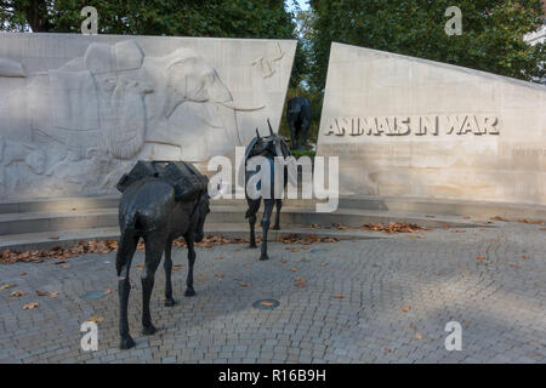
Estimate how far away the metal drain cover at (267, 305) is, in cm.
439.1
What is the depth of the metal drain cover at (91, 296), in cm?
474.2
